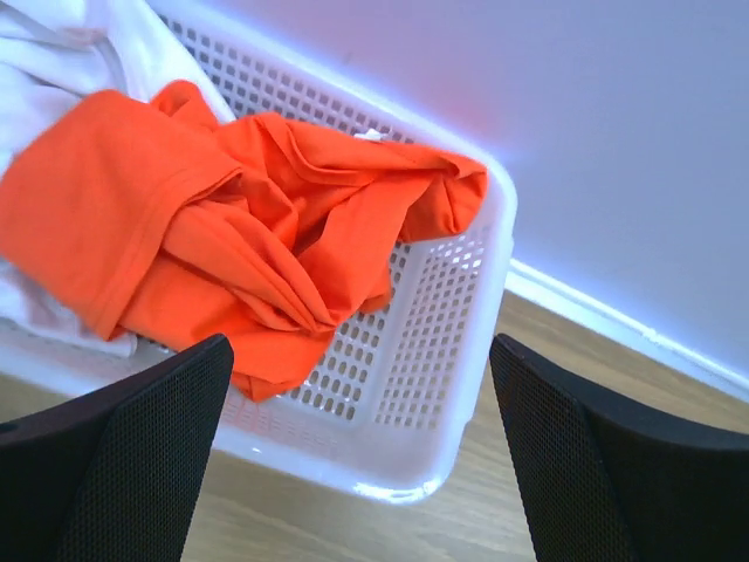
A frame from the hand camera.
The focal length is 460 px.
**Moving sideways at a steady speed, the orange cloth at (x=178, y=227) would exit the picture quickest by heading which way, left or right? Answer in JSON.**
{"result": "left"}

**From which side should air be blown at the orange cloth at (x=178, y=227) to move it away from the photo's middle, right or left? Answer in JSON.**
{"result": "right"}

